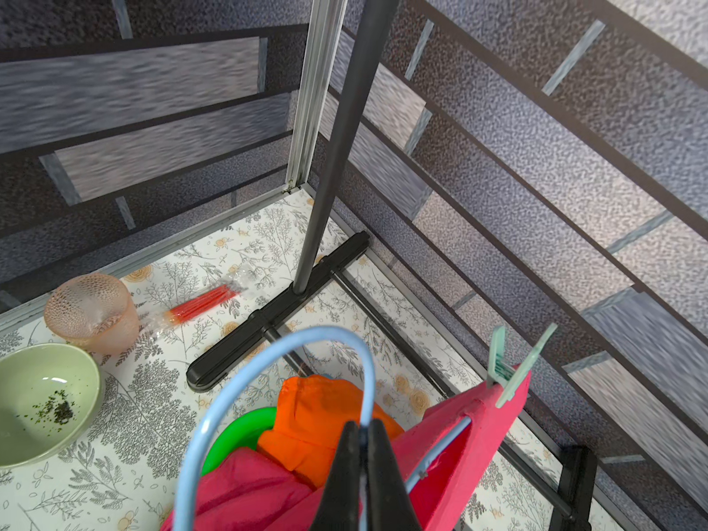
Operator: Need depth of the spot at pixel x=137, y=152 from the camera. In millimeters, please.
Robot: 415 millimeters.
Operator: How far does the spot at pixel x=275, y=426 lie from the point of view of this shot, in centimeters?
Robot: 33.9 centimeters.
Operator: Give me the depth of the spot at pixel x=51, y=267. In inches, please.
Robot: 17.5 inches.
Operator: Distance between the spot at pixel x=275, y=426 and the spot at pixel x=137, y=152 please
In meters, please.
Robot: 0.387 meters.
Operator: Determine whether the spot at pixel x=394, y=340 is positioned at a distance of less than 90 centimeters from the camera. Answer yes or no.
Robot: Yes.
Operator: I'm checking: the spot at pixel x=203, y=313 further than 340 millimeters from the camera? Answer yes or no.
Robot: Yes.
